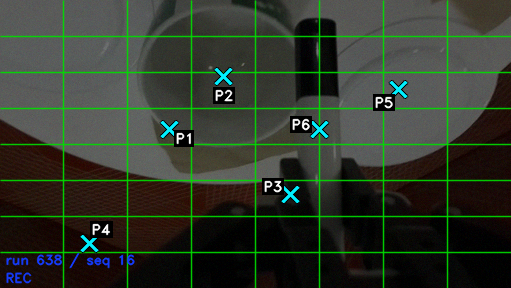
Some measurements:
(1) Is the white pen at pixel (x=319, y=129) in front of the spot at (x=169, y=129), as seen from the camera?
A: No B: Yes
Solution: B
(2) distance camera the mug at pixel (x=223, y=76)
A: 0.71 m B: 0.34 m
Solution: B
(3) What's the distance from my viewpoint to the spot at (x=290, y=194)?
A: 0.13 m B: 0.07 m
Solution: A
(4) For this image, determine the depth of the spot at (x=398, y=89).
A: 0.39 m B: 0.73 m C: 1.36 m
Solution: A
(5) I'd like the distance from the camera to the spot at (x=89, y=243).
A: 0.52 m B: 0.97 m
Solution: B
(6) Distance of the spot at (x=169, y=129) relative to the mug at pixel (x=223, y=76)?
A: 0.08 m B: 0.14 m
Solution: A
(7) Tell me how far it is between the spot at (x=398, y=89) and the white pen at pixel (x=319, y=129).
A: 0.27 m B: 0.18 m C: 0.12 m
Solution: A
